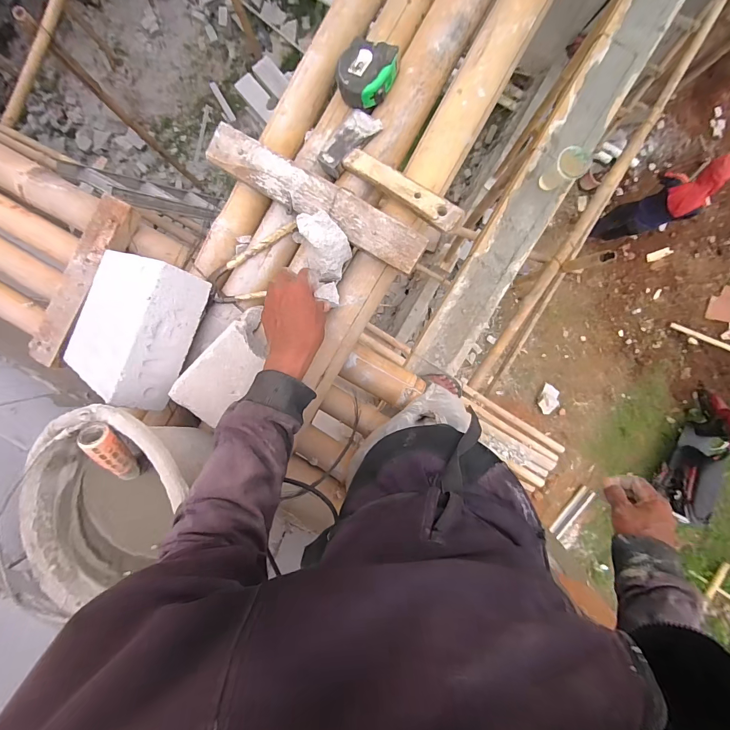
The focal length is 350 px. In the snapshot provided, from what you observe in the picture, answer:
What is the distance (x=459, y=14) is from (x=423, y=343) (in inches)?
34.41

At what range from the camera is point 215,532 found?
1.012 feet

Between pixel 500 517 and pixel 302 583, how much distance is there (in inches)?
12.42

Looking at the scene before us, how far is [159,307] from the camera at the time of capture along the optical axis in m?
0.462

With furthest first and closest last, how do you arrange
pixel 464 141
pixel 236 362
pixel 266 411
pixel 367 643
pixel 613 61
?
1. pixel 613 61
2. pixel 464 141
3. pixel 236 362
4. pixel 266 411
5. pixel 367 643

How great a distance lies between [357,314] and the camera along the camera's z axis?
21.17 inches

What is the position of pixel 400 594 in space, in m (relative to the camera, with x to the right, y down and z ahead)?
(0.018, 0.118, 0.182)

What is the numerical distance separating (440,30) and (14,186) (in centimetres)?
76.1

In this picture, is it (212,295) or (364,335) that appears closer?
(212,295)

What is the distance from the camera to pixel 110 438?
385 mm

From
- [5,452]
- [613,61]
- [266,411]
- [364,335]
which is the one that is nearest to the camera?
[266,411]

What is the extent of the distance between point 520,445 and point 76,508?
7.382 ft

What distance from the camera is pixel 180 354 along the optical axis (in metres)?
0.506

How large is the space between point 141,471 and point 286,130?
20.85 inches

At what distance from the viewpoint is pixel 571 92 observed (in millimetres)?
1160

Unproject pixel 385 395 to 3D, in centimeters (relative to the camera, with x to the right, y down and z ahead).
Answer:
(3.5, 5.2, 61.4)

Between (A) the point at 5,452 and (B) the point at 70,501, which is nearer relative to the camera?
(B) the point at 70,501

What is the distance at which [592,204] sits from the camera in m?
2.181

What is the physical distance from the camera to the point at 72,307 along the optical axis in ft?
1.961

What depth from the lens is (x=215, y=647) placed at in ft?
0.443

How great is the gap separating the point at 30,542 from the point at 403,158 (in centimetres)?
72.8

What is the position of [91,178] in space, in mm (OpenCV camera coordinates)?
(-1392, -950, 1797)

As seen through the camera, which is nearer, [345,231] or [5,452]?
[345,231]
